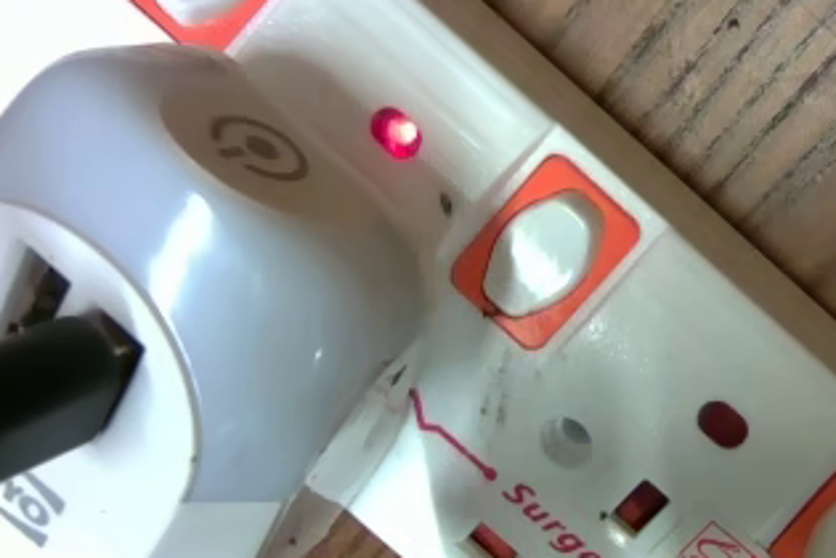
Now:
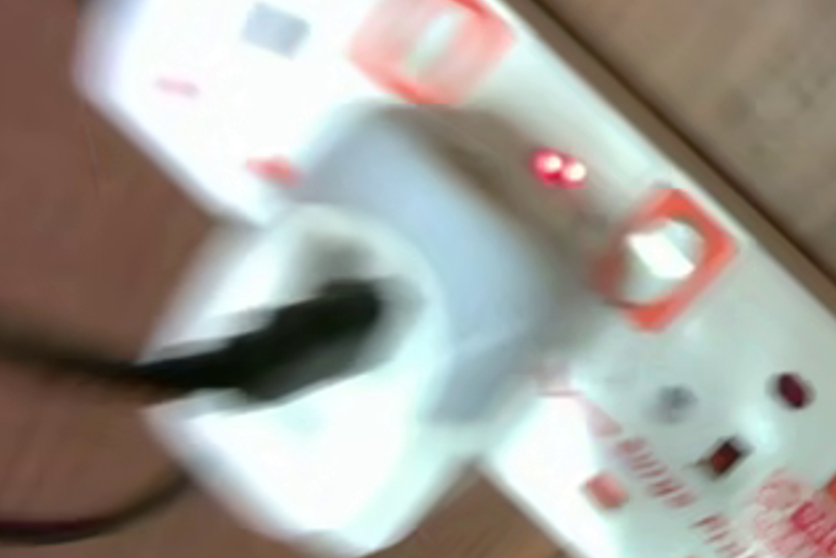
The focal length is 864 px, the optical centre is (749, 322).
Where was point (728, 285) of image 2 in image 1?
[634, 285]
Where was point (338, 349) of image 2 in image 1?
[12, 432]
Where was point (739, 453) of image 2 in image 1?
[657, 502]
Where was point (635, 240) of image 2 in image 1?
[511, 227]
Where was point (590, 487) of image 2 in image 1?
[476, 542]
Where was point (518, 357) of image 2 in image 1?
[328, 404]
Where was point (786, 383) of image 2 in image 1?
[715, 415]
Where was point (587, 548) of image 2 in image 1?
out of view
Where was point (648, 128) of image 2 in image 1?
[524, 72]
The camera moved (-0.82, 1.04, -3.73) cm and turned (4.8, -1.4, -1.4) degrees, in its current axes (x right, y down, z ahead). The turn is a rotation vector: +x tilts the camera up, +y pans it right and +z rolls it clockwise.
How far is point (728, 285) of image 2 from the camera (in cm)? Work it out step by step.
In image 1: (634, 285)
Lens distortion: small
Corrected for the turn = (634, 285) rotated by (-4.8, 1.4, 1.4) degrees = (656, 355)
Disparity in x = 656 − 728 = -72 px
Pixels from centre = 656 − 749 = -93 px
Depth = (focal length × move right − pixels from centre × move ahead) / disparity = (864 × (-0.82) − (-93) × (-3.73)) / (-72) = (-708.48 − 346.89) / (-72) = -1055.37 / (-72) = 14.7 cm
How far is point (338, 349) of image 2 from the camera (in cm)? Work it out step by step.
In image 1: (12, 432)
Lens distortion: too large to triangulate
Depth ≈ 11.2 cm
